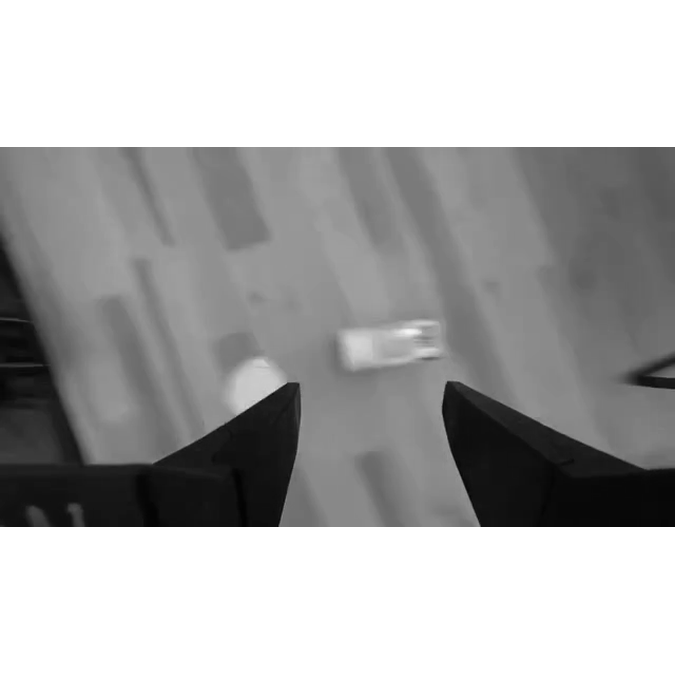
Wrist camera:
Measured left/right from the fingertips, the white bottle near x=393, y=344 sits 3.4 cm to the right.
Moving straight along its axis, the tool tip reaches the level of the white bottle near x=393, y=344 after 16.9 cm.
